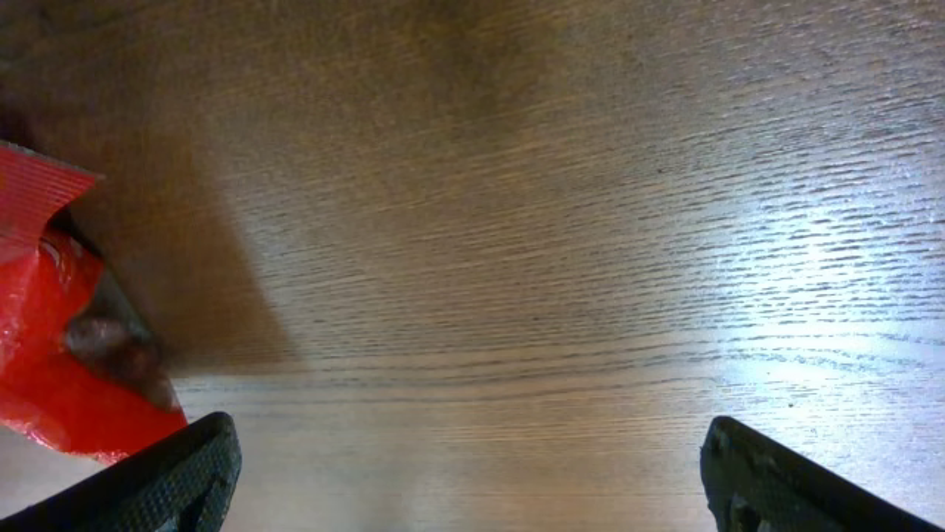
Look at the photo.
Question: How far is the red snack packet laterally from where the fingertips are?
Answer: left 0.152 meters

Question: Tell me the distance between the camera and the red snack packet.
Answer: 0.179 meters

